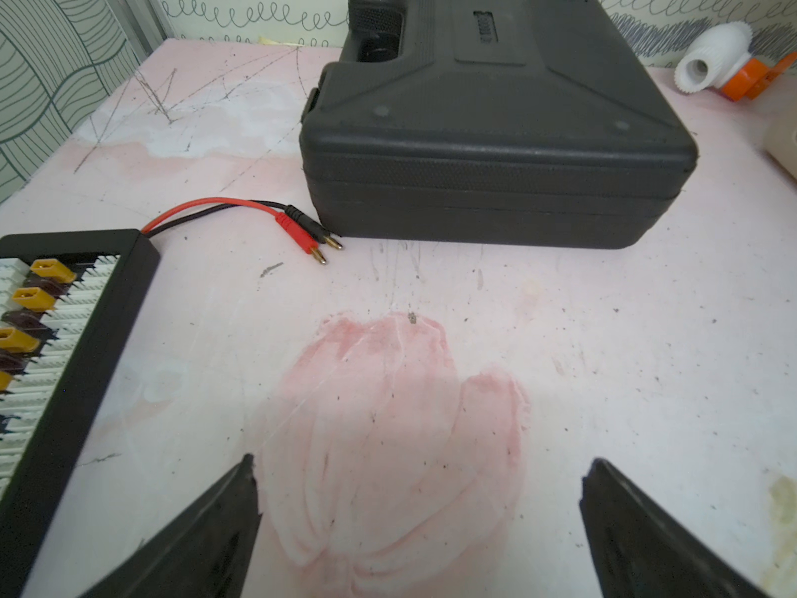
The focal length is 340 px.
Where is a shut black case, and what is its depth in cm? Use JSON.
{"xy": [493, 155], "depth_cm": 14.9}
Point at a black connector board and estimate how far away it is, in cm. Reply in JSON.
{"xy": [27, 363], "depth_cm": 13.4}
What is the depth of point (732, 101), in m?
0.298
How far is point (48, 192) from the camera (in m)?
0.210
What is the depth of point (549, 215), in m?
0.172
